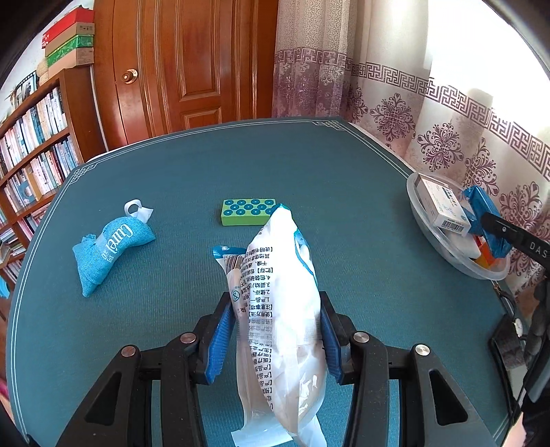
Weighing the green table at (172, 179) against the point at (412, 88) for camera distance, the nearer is the green table at (172, 179).
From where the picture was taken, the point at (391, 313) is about 171 mm away.
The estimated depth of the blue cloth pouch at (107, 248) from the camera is 158 mm.
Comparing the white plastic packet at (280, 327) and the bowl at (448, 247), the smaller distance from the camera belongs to the white plastic packet.
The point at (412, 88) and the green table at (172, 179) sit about 601 mm from each other.
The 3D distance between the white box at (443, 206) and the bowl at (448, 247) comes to 56 mm.
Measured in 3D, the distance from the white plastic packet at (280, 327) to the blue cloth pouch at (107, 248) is 186 mm.
